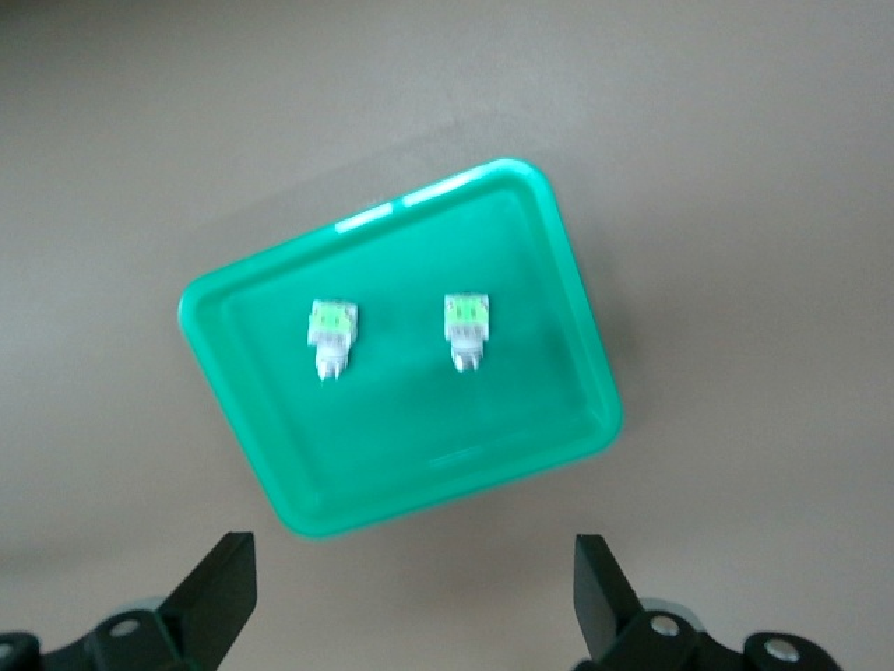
<question>Which direction, left or right, aligns the end effector with the green tray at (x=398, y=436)?</question>
<answer>left</answer>
<question>how far ahead of the gripper tips is the green tray along its axis
(in cm) No need to be exact. Don't use digits.</question>
<answer>thirty-four centimetres</answer>
